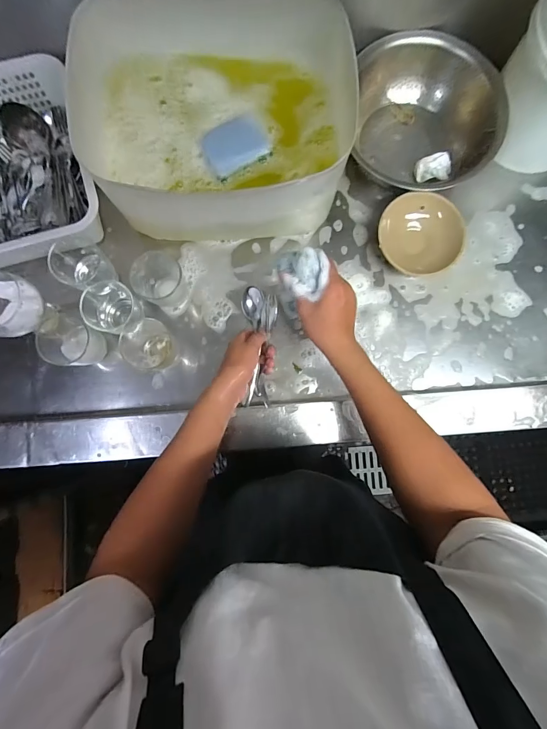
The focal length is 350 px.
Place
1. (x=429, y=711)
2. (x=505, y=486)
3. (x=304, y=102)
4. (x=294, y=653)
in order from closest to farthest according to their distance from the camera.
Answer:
1. (x=429, y=711)
2. (x=294, y=653)
3. (x=304, y=102)
4. (x=505, y=486)

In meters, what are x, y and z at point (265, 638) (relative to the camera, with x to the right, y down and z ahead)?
(-0.006, 0.180, 0.229)

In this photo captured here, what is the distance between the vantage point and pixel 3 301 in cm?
53.2

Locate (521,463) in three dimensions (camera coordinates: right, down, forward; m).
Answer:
(1.068, 0.426, 1.506)

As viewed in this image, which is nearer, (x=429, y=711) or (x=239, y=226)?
(x=429, y=711)

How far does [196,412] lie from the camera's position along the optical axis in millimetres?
466

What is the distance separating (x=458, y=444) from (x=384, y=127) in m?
1.23

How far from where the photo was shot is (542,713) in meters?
0.17

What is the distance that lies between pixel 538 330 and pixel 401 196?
13.27 inches

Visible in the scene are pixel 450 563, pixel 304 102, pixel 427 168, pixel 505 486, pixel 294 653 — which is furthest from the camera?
pixel 505 486

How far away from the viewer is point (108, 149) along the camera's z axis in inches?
20.35

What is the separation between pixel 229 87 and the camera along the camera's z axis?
0.56 meters

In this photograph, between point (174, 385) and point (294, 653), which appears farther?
point (174, 385)

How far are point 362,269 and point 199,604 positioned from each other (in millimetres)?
546

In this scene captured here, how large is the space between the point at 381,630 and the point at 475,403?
455mm

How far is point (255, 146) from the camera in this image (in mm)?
537

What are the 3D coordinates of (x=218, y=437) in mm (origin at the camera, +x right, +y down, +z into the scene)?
(-73, 96, 460)

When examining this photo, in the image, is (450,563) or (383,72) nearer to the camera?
(450,563)

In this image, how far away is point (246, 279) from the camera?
2.051 ft

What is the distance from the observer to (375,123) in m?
0.64

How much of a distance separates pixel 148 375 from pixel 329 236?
409 millimetres

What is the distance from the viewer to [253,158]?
0.54m

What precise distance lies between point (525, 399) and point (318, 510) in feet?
1.47
